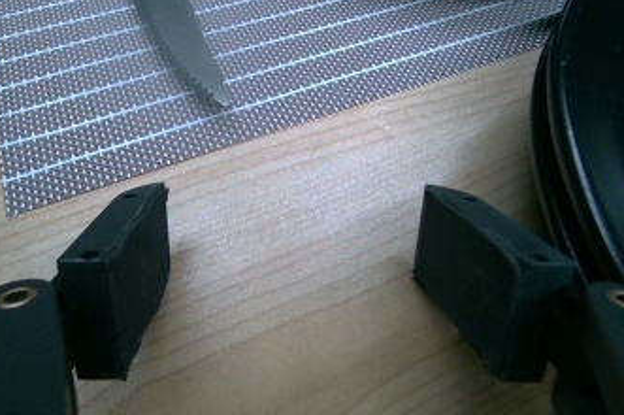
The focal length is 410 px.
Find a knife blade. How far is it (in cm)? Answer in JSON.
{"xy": [161, 0], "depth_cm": 14.8}
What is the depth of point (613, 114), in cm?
9.4
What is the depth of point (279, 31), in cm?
15.0
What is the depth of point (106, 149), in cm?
12.2
